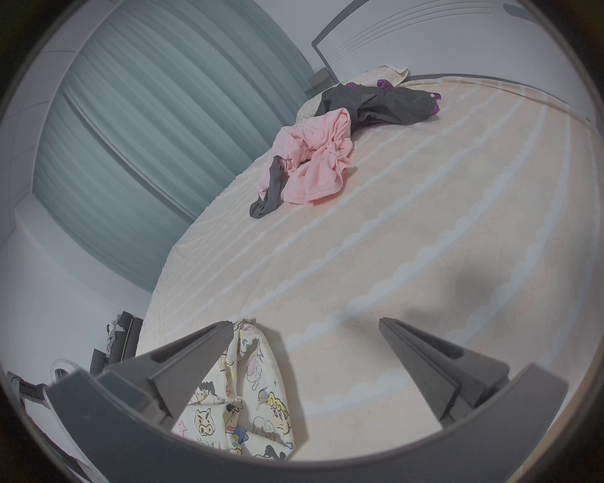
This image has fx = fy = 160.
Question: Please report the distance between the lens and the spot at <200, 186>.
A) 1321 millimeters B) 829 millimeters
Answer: A)

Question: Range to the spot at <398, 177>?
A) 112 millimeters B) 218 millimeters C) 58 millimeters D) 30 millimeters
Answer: B)

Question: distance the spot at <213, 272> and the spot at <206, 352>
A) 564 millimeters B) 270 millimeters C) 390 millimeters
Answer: C)

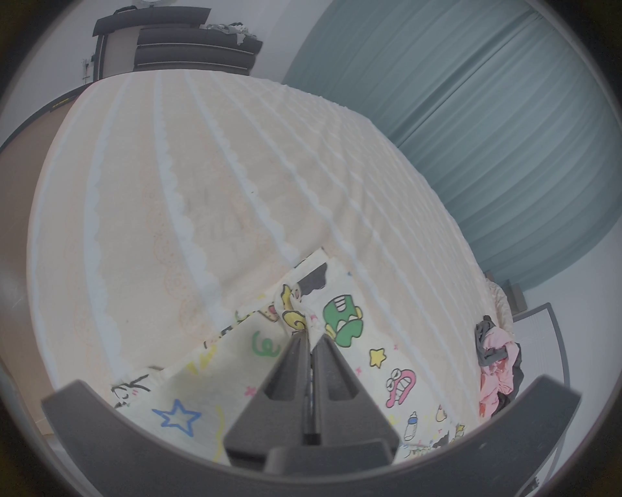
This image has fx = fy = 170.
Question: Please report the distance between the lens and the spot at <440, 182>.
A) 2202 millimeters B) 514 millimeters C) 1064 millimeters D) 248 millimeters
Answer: C)

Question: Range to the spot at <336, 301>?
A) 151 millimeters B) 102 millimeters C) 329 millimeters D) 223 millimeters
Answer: A)

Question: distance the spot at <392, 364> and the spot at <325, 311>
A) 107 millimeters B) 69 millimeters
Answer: A)

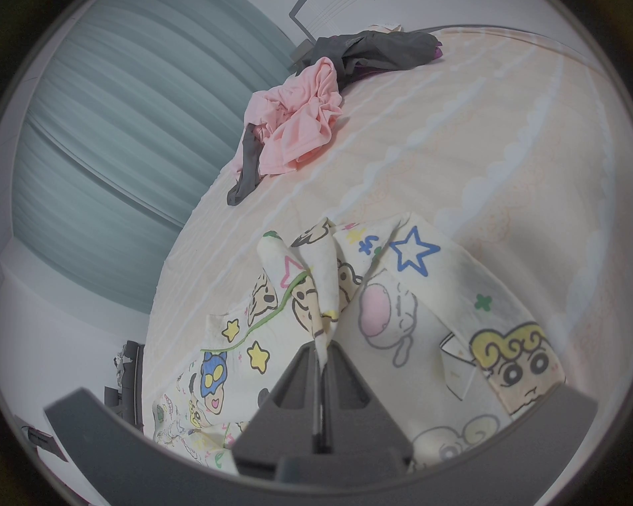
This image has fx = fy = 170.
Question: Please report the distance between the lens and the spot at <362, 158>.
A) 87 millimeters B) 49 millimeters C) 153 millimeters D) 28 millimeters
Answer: C)

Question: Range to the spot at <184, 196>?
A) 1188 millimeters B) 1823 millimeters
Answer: A)

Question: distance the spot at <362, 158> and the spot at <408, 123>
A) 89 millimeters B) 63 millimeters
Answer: B)

